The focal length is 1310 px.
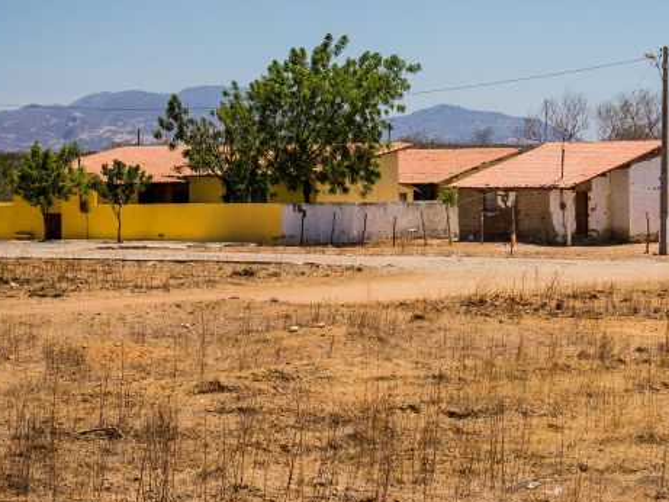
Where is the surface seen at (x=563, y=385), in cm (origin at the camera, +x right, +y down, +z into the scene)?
(250, 147, 1418)

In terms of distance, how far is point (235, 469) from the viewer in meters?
10.4

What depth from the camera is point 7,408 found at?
43.2 feet

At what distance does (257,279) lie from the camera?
1225 inches

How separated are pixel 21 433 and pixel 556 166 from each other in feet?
150

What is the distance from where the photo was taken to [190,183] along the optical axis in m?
67.5

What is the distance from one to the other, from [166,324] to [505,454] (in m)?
10.1

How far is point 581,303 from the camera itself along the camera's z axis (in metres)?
23.1

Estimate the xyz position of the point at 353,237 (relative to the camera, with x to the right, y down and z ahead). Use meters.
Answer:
(0.81, -0.59, 56.22)

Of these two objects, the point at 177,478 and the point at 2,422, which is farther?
the point at 2,422

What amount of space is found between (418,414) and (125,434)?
109 inches

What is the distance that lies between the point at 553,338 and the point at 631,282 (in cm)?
1106

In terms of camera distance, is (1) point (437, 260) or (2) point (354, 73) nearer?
(1) point (437, 260)

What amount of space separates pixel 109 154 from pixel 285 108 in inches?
949

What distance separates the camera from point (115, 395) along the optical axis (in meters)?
13.8

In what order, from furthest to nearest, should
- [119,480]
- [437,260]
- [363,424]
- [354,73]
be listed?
[354,73] > [437,260] > [363,424] > [119,480]

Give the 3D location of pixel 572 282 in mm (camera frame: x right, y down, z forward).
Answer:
(5200, 678, 28424)

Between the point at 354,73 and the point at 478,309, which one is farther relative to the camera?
the point at 354,73

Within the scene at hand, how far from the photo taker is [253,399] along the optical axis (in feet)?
44.4

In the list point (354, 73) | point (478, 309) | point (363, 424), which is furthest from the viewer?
point (354, 73)

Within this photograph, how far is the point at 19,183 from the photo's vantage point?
6260 centimetres

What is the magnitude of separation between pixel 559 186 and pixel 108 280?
82.2 feet

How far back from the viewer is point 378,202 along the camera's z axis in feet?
202
